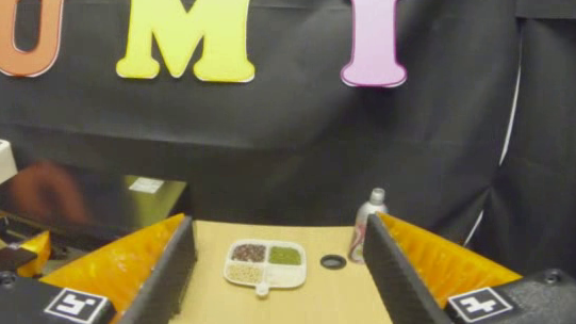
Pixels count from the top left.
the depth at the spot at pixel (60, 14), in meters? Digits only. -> 0.653
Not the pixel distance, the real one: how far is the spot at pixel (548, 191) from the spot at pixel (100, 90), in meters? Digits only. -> 1.151
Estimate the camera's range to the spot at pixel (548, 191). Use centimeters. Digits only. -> 65.5
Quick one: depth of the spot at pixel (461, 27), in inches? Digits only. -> 28.8
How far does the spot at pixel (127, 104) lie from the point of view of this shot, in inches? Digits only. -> 29.9
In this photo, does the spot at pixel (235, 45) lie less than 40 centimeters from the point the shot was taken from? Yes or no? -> no
